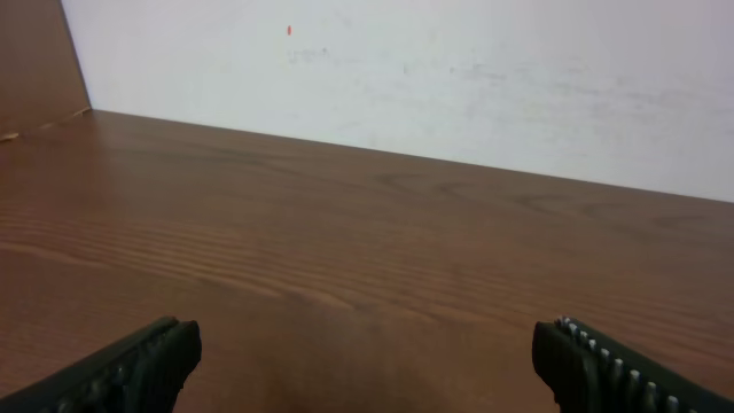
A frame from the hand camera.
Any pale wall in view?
Yes.
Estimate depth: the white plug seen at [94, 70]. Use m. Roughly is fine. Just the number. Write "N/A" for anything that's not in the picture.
N/A
